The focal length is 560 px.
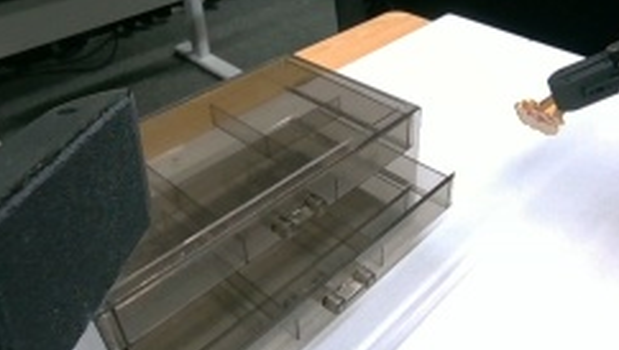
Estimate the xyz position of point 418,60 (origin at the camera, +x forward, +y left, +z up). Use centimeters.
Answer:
(66.8, -13.5, 14.2)

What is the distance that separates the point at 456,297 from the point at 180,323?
0.591 ft

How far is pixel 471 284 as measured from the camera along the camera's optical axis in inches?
15.20

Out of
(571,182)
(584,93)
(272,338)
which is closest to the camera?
(272,338)

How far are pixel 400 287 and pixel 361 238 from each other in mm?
45

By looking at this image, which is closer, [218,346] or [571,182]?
[218,346]

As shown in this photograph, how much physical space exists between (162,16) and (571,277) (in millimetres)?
2417

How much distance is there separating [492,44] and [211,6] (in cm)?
216.7

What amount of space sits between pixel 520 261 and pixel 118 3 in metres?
1.747

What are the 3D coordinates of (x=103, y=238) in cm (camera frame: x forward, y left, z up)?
(9.1, 3.2, -1.0)

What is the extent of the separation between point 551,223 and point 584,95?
0.124m

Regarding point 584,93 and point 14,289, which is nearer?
point 14,289

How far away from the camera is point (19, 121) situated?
1.861 metres

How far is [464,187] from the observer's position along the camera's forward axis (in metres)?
0.470

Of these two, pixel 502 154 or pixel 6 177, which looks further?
pixel 502 154

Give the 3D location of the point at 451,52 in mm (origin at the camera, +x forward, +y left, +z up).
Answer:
(681, -180, 155)

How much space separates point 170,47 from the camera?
7.393ft

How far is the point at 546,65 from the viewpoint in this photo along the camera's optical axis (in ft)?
2.101

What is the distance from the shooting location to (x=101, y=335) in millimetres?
270

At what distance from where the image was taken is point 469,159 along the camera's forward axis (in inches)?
19.67

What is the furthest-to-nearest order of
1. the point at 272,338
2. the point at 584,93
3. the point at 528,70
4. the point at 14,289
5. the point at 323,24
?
the point at 323,24 > the point at 528,70 > the point at 584,93 > the point at 272,338 > the point at 14,289

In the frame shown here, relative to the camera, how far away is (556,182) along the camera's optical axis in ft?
1.524

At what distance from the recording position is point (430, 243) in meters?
0.421
